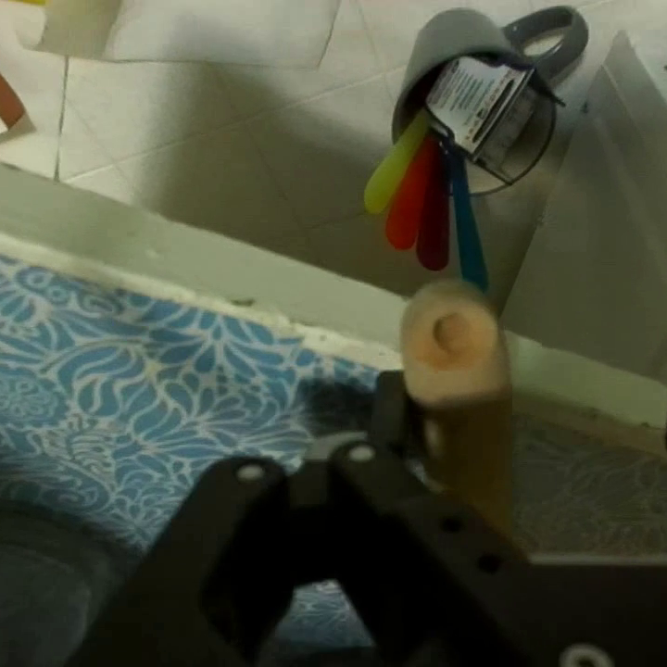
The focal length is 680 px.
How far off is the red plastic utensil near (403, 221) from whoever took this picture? The camera is 401 millimetres from the red plastic utensil near (403, 221).
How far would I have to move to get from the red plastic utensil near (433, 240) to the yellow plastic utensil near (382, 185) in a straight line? Just about 45 millimetres.
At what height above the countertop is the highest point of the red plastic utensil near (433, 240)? It reaches 154 millimetres.
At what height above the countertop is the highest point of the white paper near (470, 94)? It reaches 140 millimetres.
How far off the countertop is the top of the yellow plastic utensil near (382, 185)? Its top is 139 millimetres up.
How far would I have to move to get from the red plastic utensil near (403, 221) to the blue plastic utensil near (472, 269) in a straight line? It comes to 53 millimetres.
